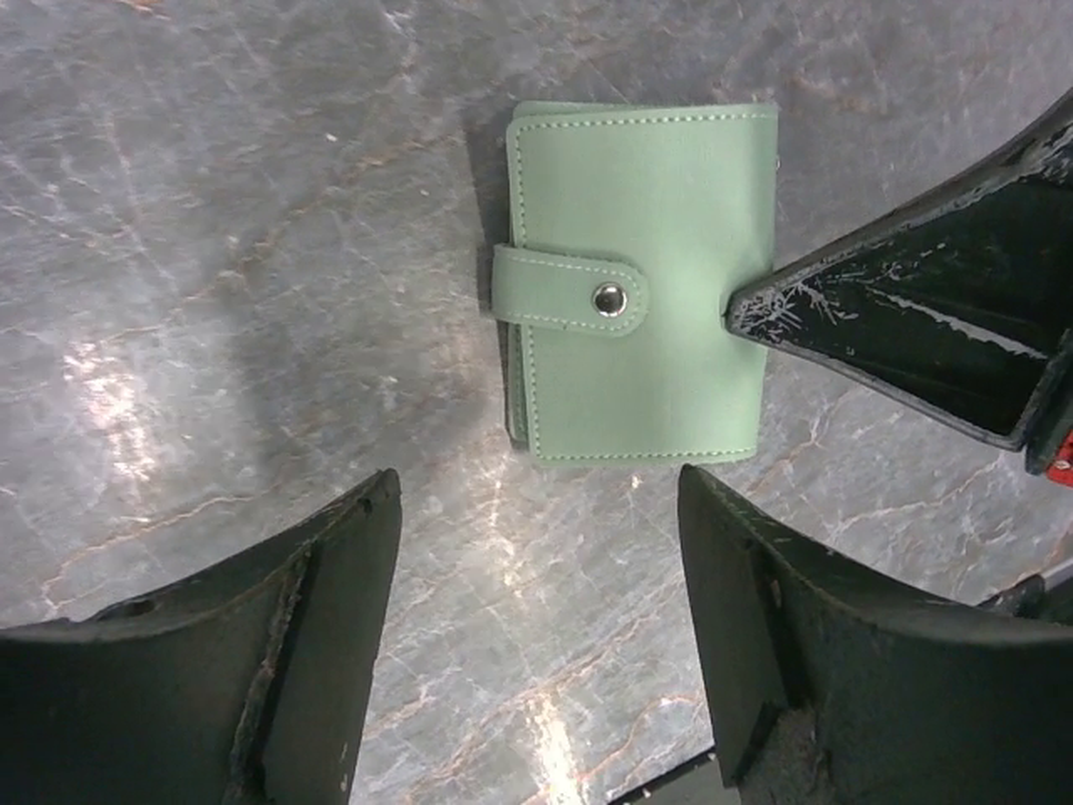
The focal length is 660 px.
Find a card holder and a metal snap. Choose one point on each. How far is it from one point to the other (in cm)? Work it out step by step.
Card holder: pixel (642, 208), depth: about 18.3 cm
Metal snap: pixel (609, 301), depth: about 19.0 cm
Offset across the image: about 2.6 cm
Depth offset = 19.0 - 18.3 = 0.7 cm
Total distance = sqrt(offset across the image^2 + depth offset^2) = sqrt(2.6^2 + 0.7^2) = 2.7 cm
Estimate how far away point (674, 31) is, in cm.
21.9
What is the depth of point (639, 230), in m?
0.185
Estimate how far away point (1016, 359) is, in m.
0.151
